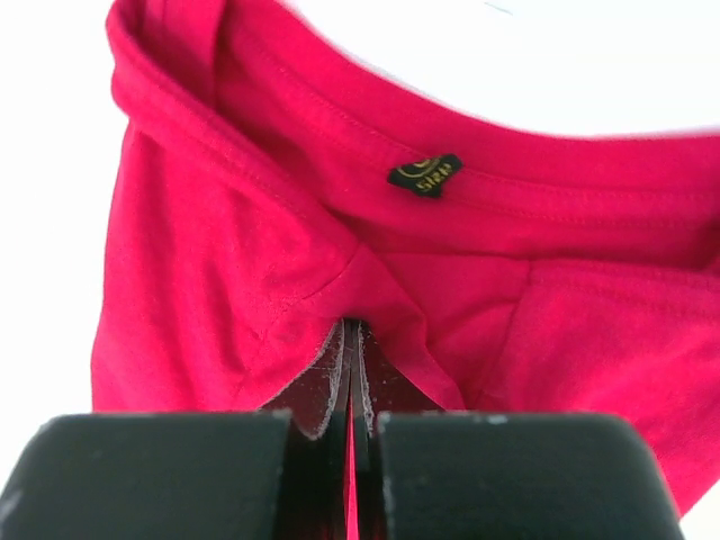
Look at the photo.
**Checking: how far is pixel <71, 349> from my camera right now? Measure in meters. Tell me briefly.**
About 0.206 metres from the camera.

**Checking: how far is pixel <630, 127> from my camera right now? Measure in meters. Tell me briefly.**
About 0.111 metres from the camera.

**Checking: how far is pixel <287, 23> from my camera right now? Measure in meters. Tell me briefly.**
About 0.130 metres from the camera.

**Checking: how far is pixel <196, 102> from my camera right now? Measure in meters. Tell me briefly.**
About 0.135 metres from the camera.

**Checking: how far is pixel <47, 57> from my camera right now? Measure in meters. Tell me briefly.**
About 0.164 metres from the camera.

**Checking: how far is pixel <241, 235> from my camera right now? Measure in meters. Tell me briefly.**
About 0.149 metres from the camera.

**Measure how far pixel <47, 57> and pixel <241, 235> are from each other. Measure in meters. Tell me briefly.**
Straight line: 0.104 metres.

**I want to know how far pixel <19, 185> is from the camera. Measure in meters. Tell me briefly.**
0.188 metres.

